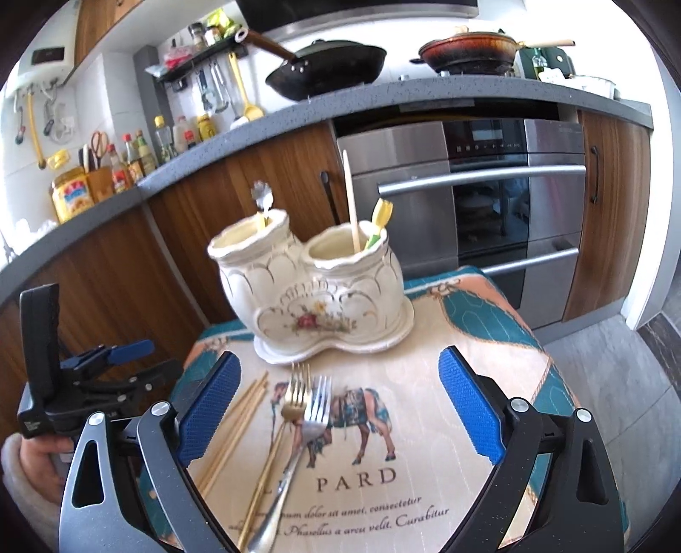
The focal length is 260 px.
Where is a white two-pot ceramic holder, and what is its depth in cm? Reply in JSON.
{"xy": [314, 294], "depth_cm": 22.8}
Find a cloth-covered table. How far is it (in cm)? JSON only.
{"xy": [489, 323], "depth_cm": 24.9}
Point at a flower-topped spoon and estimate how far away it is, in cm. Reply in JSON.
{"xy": [260, 194], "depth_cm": 25.1}
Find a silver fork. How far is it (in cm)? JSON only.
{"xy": [306, 434], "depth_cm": 20.5}
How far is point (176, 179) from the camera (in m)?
0.437
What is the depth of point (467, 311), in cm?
27.4
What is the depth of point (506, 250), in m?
0.519
